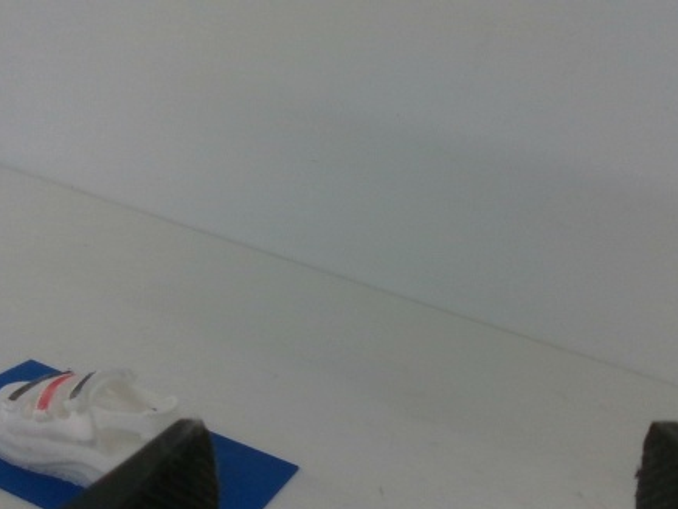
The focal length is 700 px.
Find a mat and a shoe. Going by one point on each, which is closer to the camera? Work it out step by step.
Mat: at (247, 475), depth ≈ 39.8 cm
Shoe: at (65, 419), depth ≈ 35.5 cm
Compare the depths: 35.5 < 39.8
Closer to the camera: shoe
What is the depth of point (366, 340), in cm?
59.2
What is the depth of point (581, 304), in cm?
64.2
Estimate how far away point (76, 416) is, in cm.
35.4
